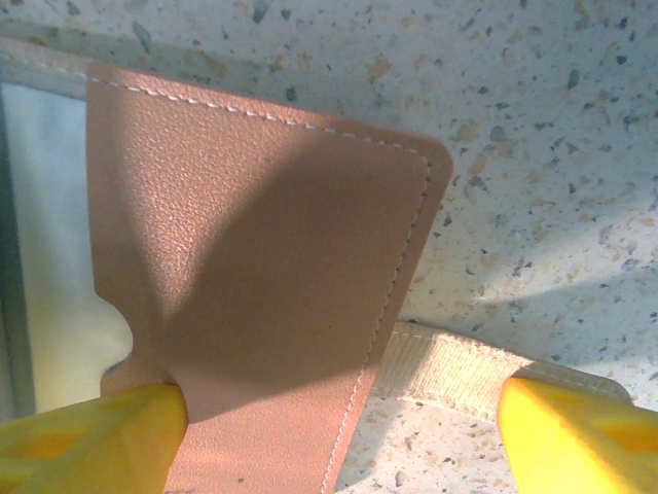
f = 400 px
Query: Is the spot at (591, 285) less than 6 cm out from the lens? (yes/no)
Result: No.
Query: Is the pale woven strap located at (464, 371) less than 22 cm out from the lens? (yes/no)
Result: Yes.
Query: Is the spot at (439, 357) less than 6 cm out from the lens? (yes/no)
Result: No.
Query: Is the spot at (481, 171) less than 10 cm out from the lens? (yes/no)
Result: Yes.
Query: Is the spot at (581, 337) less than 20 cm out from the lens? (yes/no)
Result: Yes.
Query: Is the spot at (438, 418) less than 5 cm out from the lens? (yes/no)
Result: No.
